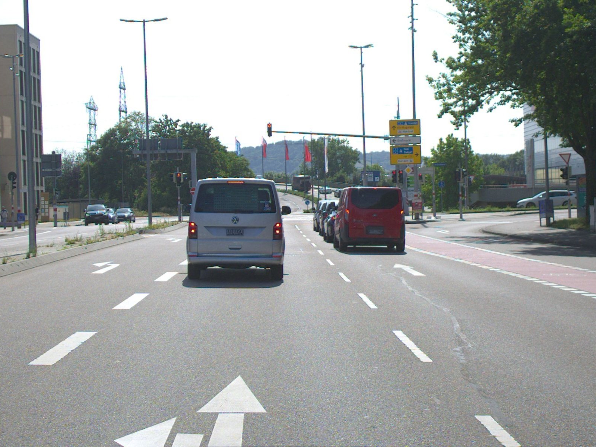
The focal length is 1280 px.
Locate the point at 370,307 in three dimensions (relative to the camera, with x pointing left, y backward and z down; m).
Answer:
(-1.02, -18.04, 1.17)

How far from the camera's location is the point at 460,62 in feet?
179

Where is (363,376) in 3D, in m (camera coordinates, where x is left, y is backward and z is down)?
(-0.56, -11.02, 1.31)

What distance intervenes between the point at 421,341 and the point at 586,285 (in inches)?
396

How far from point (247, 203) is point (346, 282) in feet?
7.63

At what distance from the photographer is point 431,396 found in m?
9.96

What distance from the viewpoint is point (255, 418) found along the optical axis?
885cm

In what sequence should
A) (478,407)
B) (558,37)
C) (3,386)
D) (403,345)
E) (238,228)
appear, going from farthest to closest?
(558,37) → (238,228) → (403,345) → (3,386) → (478,407)

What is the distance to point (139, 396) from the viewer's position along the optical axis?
9764 millimetres

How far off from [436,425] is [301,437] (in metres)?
1.03

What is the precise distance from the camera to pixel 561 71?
47718 millimetres

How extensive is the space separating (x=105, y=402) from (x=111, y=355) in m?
2.86

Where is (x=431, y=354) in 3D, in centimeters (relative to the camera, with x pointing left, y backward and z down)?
(-133, -1272, 130)

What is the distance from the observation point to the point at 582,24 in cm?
4199

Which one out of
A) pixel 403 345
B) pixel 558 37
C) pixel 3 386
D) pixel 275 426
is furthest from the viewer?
pixel 558 37

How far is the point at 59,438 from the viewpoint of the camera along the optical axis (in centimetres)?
806

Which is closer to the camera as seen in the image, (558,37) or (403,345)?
(403,345)

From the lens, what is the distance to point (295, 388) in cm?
1023

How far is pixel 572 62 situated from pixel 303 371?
111 feet

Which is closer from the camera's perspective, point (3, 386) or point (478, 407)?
point (478, 407)

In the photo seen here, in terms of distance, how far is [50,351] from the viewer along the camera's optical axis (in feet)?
41.4

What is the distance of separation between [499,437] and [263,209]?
15.4 metres

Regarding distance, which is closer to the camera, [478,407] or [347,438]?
[347,438]
